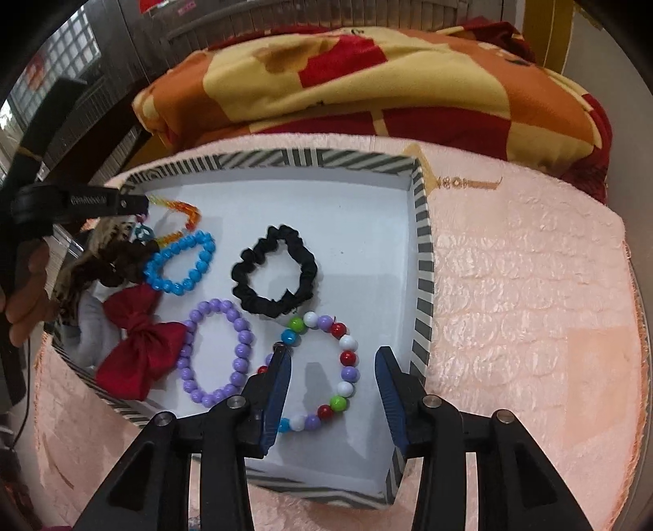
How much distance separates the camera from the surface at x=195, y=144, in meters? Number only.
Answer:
0.245
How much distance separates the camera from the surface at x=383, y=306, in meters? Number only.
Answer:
0.158
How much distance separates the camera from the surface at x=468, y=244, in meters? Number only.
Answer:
0.176
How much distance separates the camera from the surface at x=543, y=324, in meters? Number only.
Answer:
0.143
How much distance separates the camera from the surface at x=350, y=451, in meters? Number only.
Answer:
0.124
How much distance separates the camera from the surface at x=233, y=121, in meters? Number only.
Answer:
0.219
